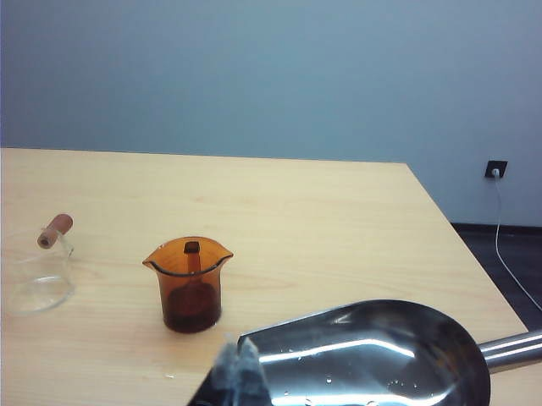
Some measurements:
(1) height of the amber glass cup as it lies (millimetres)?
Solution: 62
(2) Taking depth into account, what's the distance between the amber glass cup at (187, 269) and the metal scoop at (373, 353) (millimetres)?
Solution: 170
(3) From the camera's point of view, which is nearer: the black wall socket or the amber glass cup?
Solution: amber glass cup
